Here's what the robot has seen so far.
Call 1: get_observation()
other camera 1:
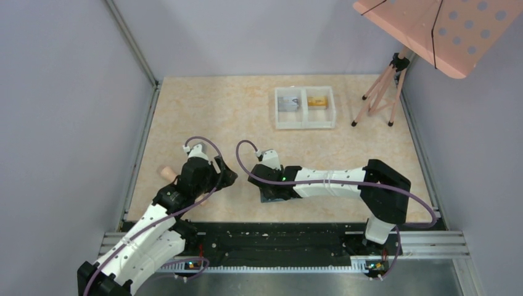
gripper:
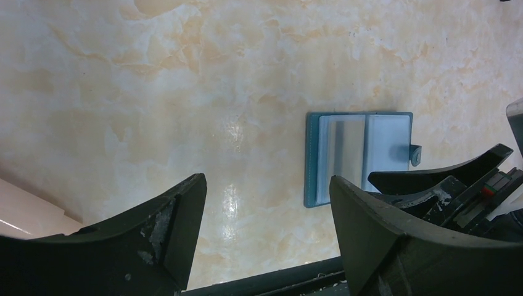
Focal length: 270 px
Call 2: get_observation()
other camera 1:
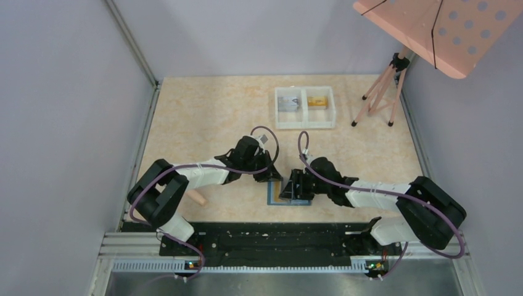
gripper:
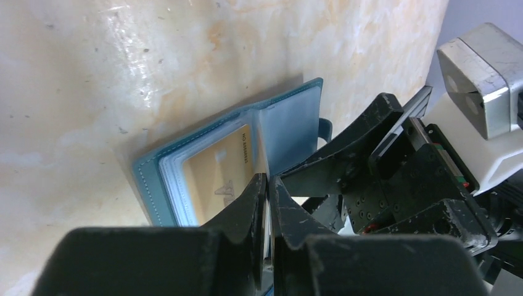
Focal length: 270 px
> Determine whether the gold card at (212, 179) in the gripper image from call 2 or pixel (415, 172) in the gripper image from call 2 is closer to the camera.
Pixel (415, 172) in the gripper image from call 2
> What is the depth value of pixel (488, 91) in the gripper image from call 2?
0.111 m
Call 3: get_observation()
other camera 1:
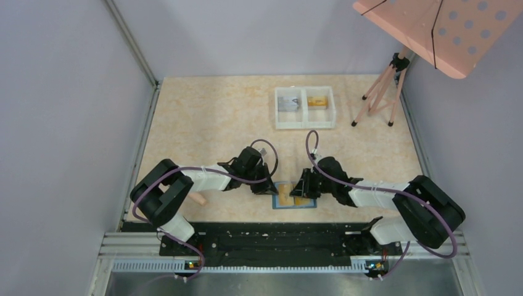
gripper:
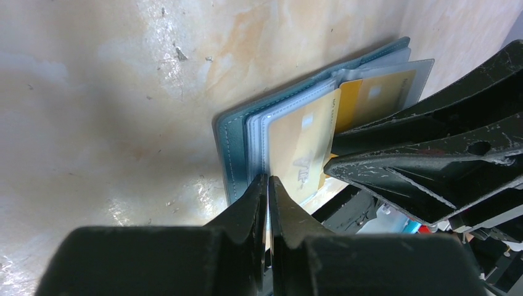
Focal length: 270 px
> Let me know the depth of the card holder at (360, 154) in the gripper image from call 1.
0.316 m
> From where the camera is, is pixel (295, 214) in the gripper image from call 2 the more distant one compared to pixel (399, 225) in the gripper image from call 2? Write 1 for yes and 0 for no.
0
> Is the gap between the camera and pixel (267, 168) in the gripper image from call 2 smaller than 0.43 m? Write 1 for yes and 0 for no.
1
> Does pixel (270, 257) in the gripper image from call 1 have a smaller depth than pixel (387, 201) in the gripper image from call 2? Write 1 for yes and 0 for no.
0
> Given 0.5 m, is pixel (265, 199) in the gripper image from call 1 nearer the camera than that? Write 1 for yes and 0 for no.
1
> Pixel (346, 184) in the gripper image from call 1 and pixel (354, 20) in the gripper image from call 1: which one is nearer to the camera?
Pixel (346, 184) in the gripper image from call 1
